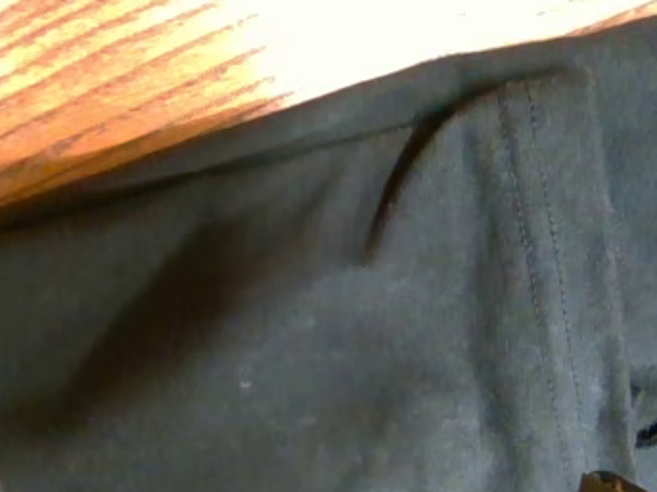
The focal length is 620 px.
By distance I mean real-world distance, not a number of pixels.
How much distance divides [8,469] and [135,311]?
0.191ft

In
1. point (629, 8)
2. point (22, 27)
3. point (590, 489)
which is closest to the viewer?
point (590, 489)

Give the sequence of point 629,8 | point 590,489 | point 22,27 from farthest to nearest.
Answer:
point 629,8, point 22,27, point 590,489

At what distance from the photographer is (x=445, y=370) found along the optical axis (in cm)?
17.1

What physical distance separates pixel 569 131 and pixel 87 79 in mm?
118

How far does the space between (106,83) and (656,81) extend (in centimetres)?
13.6

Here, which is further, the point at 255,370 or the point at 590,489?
the point at 255,370

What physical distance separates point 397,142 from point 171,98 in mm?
59

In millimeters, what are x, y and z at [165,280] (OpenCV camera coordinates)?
(-42, 9, 159)

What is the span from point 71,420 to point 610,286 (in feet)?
0.473

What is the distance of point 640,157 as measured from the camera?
0.160m

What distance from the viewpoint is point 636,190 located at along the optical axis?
0.162 metres

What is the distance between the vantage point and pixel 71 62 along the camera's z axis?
0.153m

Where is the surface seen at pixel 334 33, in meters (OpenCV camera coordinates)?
(0.001, -0.054, 0.160)

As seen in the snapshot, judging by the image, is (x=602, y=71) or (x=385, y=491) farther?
(x=385, y=491)

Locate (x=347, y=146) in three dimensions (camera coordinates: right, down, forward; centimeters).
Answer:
(0.5, -2.5, 16.2)

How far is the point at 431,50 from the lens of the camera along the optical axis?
165mm

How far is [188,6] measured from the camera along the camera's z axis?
0.154 meters

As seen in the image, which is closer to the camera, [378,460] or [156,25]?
[156,25]

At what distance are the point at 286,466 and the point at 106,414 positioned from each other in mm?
52

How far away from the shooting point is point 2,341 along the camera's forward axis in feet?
0.524

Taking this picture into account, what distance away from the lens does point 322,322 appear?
6.42 inches

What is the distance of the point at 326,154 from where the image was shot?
6.33 inches
